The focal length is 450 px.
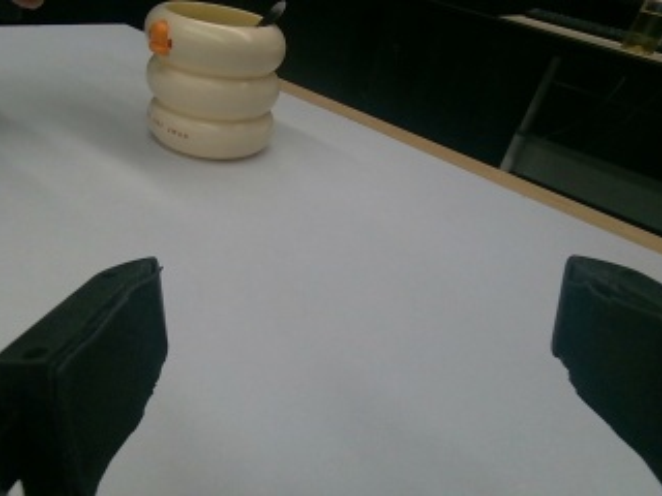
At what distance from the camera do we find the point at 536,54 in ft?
4.760

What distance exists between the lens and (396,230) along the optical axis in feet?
1.071

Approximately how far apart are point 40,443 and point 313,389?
0.147 meters

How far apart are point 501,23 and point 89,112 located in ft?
3.334

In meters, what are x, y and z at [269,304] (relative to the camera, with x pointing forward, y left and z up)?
(0.235, 0.032, -0.030)

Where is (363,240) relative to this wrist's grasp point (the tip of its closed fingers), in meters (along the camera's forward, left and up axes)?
(0.193, -0.016, 0.011)

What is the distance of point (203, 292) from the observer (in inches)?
9.16

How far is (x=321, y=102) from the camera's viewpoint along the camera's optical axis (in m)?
0.580

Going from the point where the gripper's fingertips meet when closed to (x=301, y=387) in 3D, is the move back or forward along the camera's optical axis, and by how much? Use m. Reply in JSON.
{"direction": "forward", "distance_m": 0.085}

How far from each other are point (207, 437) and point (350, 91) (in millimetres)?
1615

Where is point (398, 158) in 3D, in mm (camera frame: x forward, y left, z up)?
(443, -65, 88)

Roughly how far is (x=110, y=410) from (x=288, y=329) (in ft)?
0.511

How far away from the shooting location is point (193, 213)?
0.289 meters

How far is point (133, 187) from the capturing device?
30.0cm

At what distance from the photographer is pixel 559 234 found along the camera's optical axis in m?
0.374

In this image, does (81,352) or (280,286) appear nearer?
(81,352)

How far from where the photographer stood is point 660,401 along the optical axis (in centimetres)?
6.9

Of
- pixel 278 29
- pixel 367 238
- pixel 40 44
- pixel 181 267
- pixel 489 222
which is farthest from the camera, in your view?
pixel 40 44

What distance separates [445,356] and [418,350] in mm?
14

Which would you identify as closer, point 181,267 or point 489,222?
point 181,267

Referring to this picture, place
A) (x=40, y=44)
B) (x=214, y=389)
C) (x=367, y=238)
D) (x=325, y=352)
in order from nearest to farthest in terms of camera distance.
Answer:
(x=214, y=389), (x=325, y=352), (x=367, y=238), (x=40, y=44)

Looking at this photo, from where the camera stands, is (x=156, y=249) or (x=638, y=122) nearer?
(x=156, y=249)

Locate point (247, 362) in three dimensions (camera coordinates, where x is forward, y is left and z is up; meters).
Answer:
(0.202, 0.038, -0.052)

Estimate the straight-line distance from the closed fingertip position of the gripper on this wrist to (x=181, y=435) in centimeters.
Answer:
10.5

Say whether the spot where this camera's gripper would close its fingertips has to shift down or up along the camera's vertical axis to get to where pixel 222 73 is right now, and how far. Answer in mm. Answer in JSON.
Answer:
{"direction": "up", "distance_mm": 130}

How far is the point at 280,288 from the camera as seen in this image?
248 mm

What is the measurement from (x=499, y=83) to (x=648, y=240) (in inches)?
49.27
